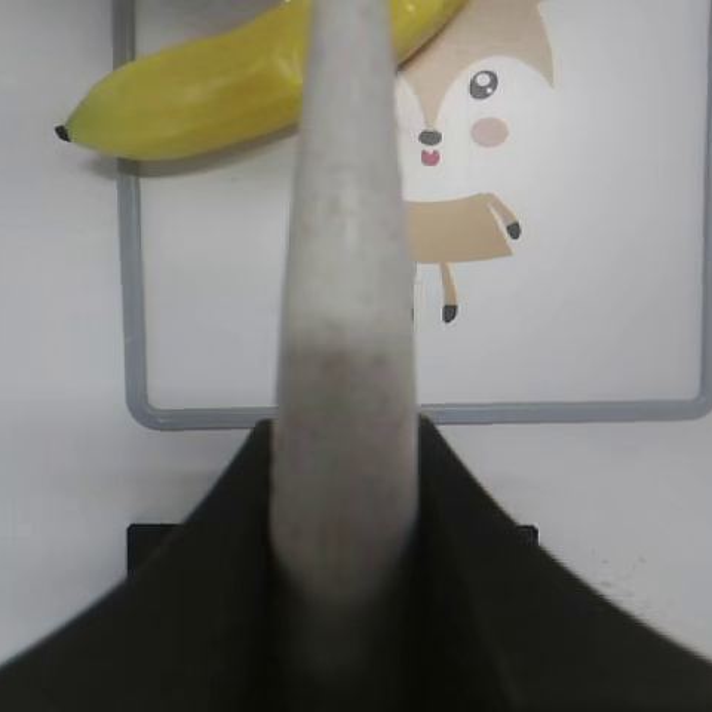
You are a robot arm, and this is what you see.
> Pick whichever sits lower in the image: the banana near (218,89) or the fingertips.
the fingertips
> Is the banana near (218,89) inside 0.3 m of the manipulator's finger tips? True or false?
true
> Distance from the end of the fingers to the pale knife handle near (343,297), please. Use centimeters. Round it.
roughly 4 cm
